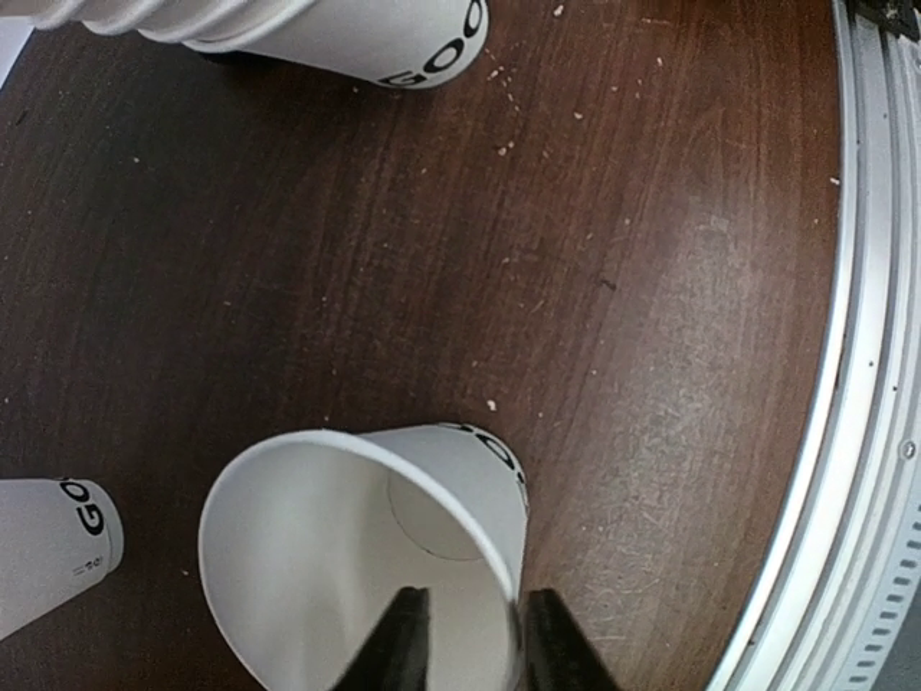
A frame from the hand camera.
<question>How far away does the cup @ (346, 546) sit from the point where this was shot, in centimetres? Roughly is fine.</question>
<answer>15 cm</answer>
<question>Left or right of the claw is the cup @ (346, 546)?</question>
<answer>left</answer>
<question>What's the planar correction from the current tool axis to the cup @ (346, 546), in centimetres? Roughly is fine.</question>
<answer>left: 4 cm / down: 3 cm</answer>
